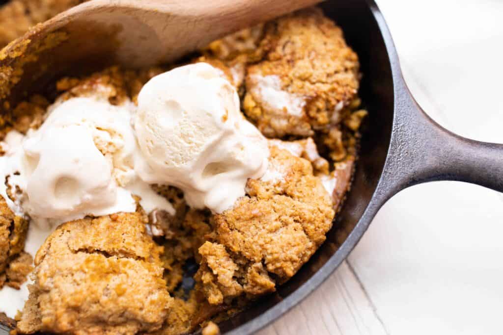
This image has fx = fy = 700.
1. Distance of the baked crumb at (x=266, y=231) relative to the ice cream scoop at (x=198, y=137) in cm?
Approximately 4.8 cm.
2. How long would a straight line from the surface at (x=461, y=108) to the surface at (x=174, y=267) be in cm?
Approximately 16.1 cm.
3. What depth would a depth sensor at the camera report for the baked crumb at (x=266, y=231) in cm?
Approximately 28.9 cm.
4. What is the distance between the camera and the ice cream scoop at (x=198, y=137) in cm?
Approximately 28.4 cm.
